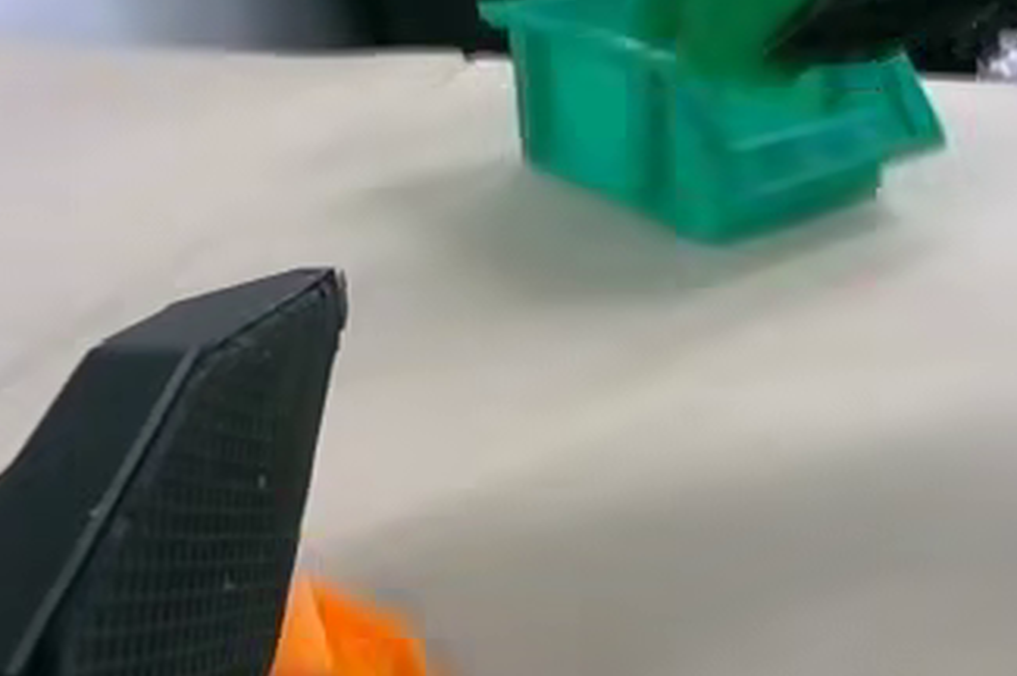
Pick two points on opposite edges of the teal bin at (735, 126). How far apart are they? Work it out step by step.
Physical size ~ 17.6 cm
Endpoints: (510, 46), (882, 178)
Size in the image = sqrt((882 - 510)**2 + (178 - 46)**2) = 395 px
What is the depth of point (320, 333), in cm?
9.7
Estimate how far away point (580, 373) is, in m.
0.386
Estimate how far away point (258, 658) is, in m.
0.081
